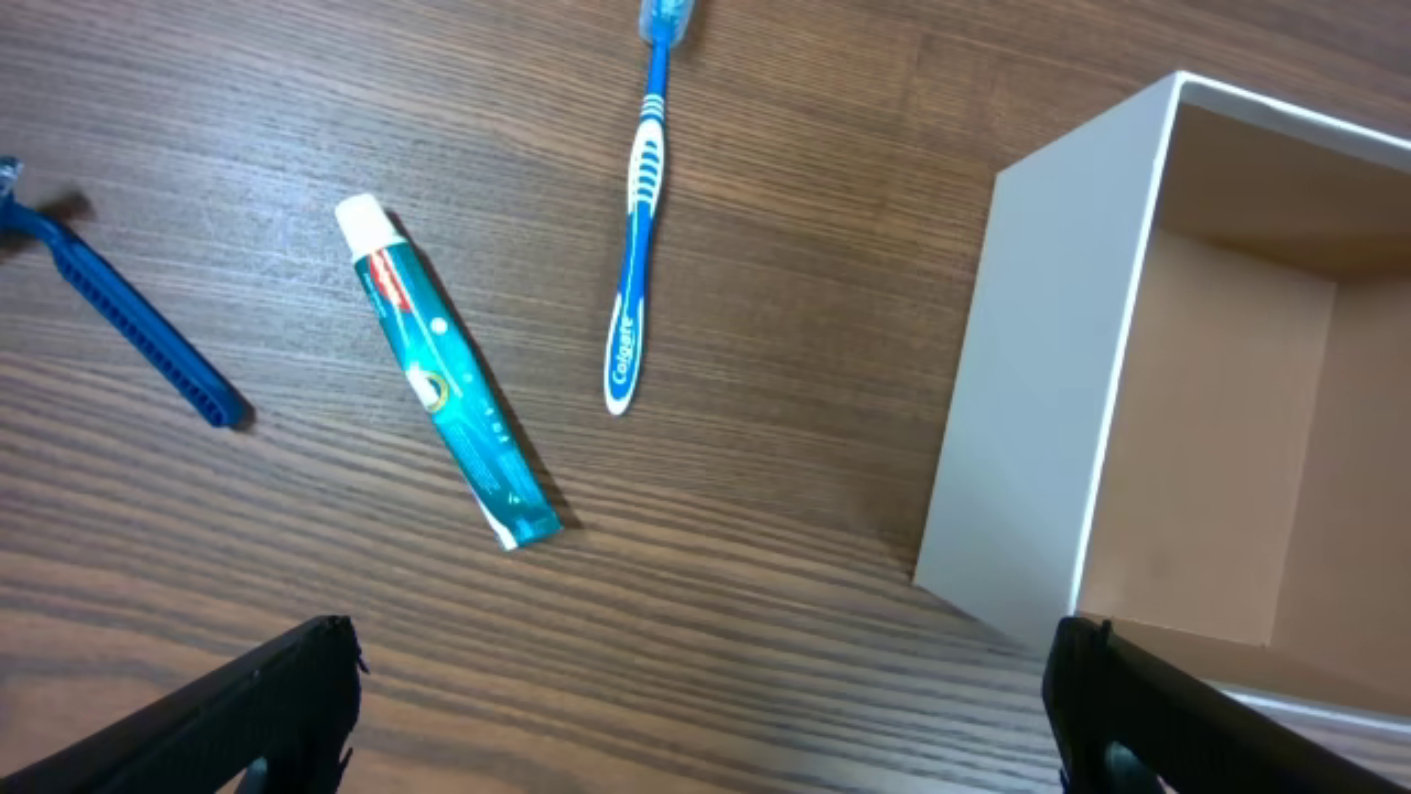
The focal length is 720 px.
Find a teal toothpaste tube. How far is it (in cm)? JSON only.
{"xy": [433, 351], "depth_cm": 26.2}
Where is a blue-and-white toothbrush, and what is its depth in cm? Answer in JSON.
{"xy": [653, 31], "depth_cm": 28.4}
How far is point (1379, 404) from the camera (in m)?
0.309
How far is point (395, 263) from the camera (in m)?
0.260
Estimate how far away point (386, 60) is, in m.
0.279
